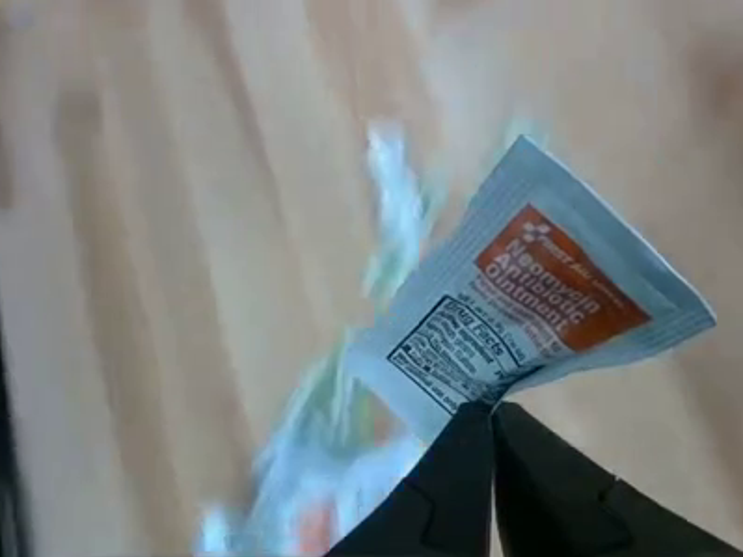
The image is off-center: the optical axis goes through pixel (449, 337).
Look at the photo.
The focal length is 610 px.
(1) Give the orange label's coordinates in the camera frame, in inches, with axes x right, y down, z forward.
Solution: (0.5, -0.4, 3.6)
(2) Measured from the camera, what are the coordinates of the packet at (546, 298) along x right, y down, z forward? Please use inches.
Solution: (0.6, -0.2, 3.7)
